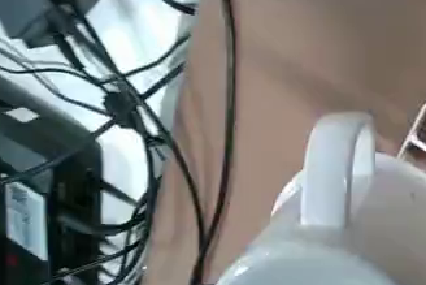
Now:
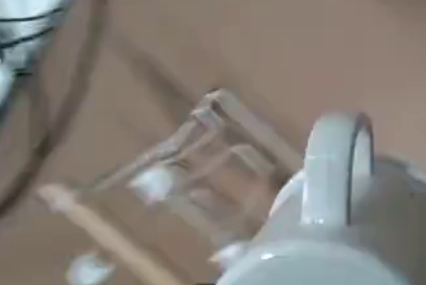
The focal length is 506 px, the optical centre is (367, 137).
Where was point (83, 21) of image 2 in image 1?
[215, 44]
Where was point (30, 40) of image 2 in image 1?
[160, 89]
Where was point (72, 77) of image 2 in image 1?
[219, 129]
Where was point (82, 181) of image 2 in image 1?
hidden
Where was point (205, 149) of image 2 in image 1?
out of view
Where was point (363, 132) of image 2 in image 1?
moved
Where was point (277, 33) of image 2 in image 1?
out of view
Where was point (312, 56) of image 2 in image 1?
out of view
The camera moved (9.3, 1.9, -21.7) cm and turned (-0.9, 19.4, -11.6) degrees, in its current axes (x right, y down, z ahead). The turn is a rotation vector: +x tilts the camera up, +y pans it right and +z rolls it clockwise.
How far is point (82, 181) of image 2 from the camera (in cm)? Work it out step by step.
Match in image 1: hidden, so can't triangulate
Depth ≈ 56.0 cm
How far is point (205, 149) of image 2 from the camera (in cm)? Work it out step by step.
Match in image 1: out of view, so can't triangulate
Depth ≈ 52.3 cm
